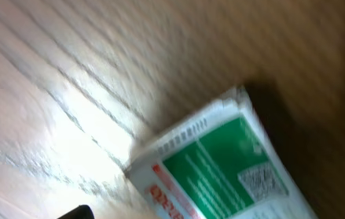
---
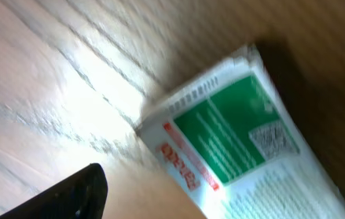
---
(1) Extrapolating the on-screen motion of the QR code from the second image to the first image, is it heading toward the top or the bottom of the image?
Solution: The bottom
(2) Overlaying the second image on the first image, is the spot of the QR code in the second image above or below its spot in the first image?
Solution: Above
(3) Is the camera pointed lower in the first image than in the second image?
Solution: No
